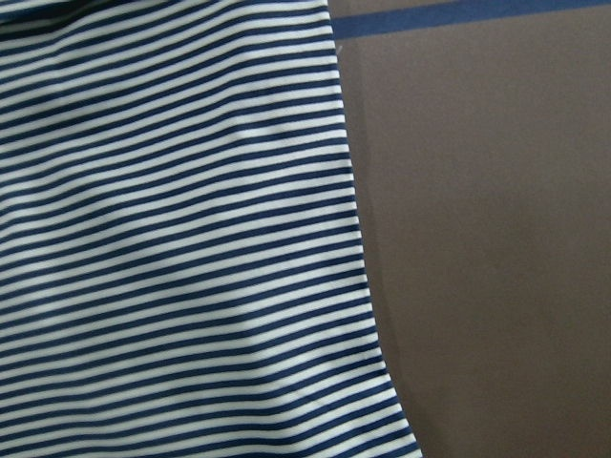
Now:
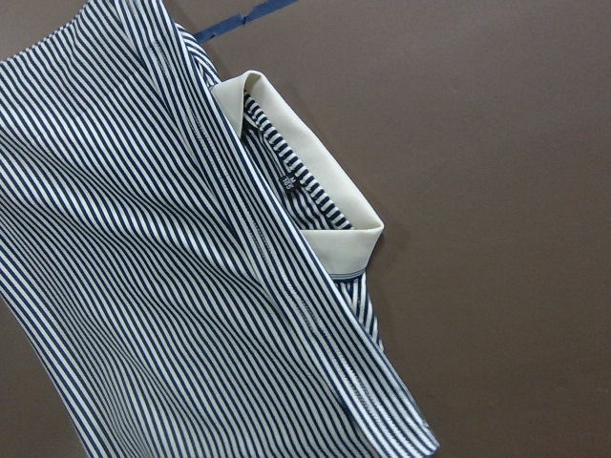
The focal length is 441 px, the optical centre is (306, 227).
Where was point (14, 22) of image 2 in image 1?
out of view
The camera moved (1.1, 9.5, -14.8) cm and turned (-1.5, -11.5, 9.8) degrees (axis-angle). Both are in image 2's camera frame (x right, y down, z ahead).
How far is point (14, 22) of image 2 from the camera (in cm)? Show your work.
Same point in image 1: out of view, so can't triangulate
Depth ~ 39.5 cm
